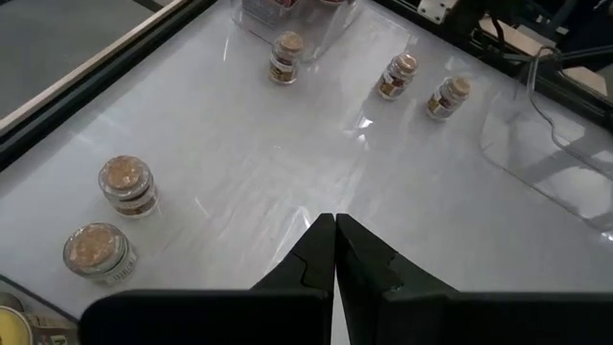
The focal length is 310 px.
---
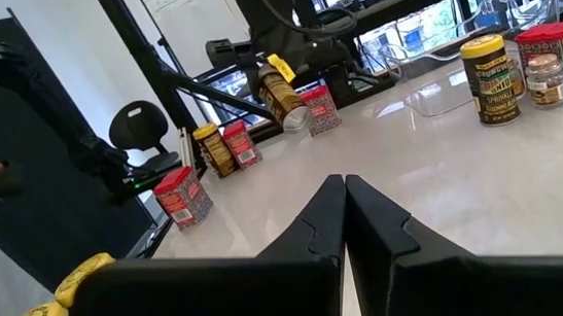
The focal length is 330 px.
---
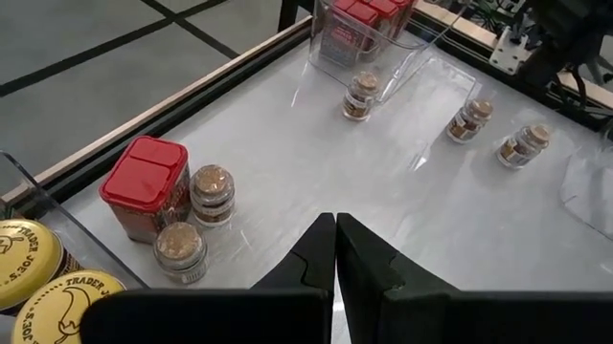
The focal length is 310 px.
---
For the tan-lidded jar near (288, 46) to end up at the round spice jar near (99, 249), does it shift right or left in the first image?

Left

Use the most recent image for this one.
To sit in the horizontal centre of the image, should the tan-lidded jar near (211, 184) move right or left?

Right

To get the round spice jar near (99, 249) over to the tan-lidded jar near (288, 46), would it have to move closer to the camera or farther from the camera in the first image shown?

Farther

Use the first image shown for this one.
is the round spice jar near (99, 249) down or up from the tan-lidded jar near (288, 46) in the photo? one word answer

Down

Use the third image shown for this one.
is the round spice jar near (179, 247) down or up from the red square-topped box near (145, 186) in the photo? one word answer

Down

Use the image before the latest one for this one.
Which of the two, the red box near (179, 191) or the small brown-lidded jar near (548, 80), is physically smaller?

The small brown-lidded jar

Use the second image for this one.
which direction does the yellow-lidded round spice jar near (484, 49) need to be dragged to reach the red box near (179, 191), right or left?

Left

